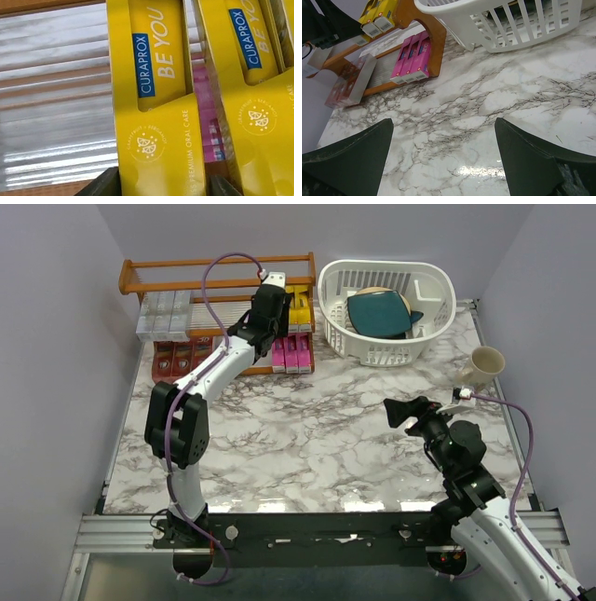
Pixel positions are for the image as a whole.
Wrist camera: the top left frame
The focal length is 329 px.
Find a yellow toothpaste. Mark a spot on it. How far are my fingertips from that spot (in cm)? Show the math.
Where the fingertips would meet: at (163, 181), depth ≈ 14.9 cm
Yellow toothpaste: at (159, 120), depth ≈ 13.8 cm
Ahead = object depth − fingertip depth = 13.8 − 14.9 = -1.1 cm
Right of the fingertips ≈ -0.1 cm
Down from the fingertips ≈ -2.7 cm
Distance = √(ahead² + right² + down²) = √((-1.1)² + (-0.1)² + (-2.7)²) = 2.9 cm
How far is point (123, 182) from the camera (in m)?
0.134
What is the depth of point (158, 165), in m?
0.135
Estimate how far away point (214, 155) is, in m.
0.174
